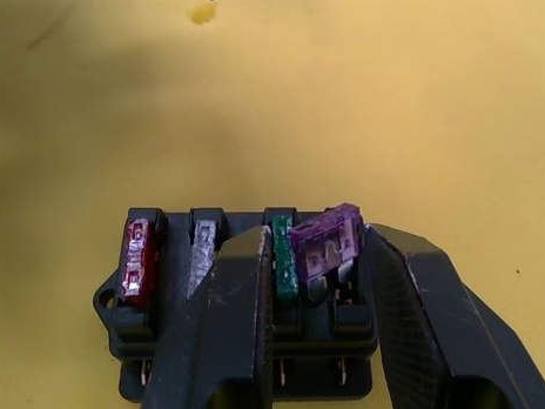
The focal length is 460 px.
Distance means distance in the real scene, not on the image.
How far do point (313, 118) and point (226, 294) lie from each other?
0.314 feet

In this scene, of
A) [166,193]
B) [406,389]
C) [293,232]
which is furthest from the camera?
[166,193]

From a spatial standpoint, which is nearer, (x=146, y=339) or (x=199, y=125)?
(x=146, y=339)

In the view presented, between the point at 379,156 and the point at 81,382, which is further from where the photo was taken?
the point at 379,156

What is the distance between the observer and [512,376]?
0.06 metres

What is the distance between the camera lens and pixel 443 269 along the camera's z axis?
0.08 meters

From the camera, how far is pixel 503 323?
0.07m

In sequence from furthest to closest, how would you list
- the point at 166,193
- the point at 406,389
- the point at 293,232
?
the point at 166,193 → the point at 293,232 → the point at 406,389

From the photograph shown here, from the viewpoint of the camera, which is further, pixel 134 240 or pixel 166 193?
pixel 166 193

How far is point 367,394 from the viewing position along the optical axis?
10.9cm

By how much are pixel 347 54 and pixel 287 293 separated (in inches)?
3.93

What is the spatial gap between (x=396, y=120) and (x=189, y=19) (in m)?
0.09

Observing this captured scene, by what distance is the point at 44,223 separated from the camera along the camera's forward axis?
13.3 centimetres

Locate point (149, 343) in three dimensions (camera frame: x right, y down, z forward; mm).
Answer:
(-29, 32, 109)

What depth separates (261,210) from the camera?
137 millimetres

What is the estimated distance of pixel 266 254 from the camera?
8.3 cm

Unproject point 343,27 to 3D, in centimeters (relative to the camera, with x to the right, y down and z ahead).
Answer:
(2.7, -6.6, 17.3)

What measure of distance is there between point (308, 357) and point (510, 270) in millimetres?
63

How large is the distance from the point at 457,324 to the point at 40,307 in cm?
10.5

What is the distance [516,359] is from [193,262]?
72 mm

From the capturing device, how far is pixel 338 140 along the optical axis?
149mm

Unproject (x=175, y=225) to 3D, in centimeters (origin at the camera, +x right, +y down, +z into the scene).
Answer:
(-2.5, 0.5, 12.2)

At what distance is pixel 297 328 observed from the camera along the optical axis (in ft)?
0.34
